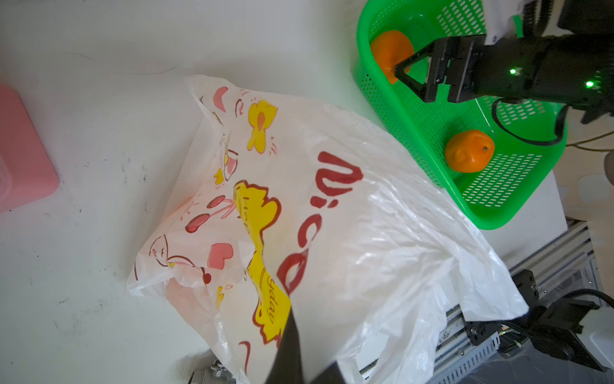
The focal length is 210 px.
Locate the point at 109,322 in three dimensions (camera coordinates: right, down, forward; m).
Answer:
(-0.277, 0.172, 0.300)

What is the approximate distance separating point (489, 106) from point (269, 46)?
1.438ft

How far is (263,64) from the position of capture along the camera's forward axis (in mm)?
346

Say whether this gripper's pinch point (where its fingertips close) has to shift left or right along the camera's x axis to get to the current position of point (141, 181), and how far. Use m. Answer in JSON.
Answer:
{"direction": "left", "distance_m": 0.237}

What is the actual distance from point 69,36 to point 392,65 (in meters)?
0.464

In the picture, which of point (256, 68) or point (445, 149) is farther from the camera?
point (445, 149)

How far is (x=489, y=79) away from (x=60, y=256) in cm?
59.1

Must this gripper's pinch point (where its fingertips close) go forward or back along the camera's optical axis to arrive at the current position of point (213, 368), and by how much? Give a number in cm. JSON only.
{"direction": "forward", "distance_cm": 22.1}

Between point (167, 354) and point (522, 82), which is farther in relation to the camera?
point (167, 354)

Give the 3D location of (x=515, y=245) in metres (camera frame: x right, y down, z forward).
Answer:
(0.462, 0.111, 0.471)

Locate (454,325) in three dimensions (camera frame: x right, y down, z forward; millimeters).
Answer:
(300, 253, 430)

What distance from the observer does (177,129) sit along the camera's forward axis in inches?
12.50

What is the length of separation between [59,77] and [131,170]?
0.463ft

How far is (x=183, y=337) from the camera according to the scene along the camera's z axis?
0.321 metres

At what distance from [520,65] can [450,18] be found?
0.732 feet

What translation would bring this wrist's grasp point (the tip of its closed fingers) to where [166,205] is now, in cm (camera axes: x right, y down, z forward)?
(-20.5, -3.0, 22.0)

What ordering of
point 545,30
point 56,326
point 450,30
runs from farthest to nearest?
1. point 450,30
2. point 56,326
3. point 545,30

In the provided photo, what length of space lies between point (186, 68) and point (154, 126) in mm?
95

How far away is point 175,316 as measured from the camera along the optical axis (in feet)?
1.045

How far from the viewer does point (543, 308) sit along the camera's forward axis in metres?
0.396

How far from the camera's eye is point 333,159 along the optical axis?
0.097 m

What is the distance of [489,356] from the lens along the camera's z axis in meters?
0.449

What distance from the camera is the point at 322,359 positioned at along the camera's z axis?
63 mm

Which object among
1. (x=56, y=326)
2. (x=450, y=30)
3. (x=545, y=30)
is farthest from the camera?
(x=450, y=30)

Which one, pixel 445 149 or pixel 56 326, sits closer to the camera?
pixel 56 326

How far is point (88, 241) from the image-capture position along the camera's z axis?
11.56 inches

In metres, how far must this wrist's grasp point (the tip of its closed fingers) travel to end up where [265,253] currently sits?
0.031
